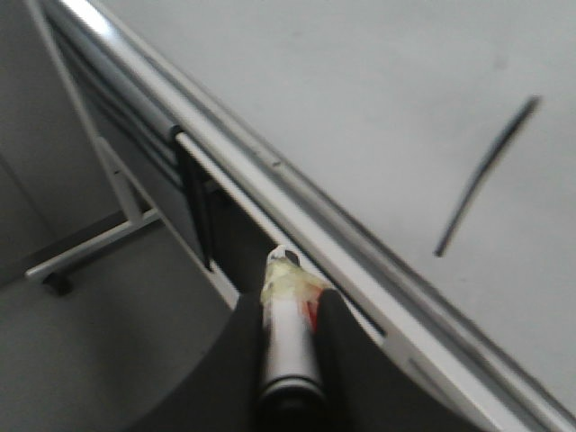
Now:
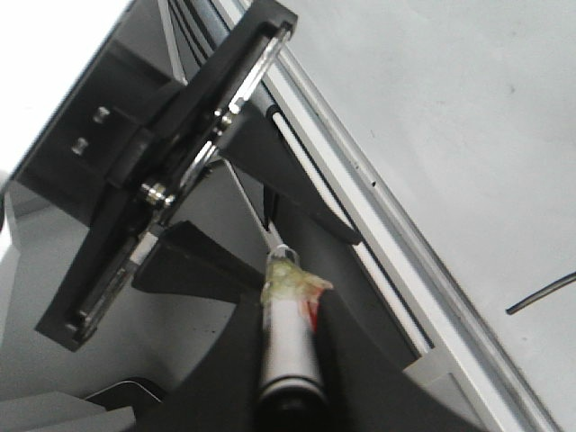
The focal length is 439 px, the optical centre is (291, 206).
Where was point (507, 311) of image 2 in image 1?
[436, 254]
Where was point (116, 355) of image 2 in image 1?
out of view
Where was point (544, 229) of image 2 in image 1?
[439, 130]
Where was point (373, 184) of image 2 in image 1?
[276, 164]
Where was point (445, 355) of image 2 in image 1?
[400, 341]
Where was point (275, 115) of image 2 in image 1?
[179, 135]
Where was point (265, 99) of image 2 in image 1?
[165, 122]
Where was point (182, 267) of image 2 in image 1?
out of view
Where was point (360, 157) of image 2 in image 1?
[257, 139]
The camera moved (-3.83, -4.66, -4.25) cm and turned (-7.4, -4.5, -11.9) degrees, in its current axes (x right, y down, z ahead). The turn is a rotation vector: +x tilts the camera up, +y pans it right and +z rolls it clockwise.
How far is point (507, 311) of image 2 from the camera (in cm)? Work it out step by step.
Match in image 1: (436, 254)
Lens distortion: small
Corrected for the turn = (436, 254) rotated by (7.4, 4.5, 11.9) degrees = (466, 231)
Parallax in y = 231 − 311 = -80 px
Pixels from centre = 231 − 206 = 25 px
Depth = (focal length × move down − pixels from centre × move ahead) ÷ parallax = (439 × (-4.66) − 25 × (-4.25)) ÷ (-80) = (-2045.74 − (-106.25)) ÷ (-80) = -1939.49 ÷ (-80) = 24.2 cm
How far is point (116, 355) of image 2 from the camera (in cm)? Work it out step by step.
Match in image 1: out of view, so can't triangulate
Estimated depth ≈ 103.0 cm
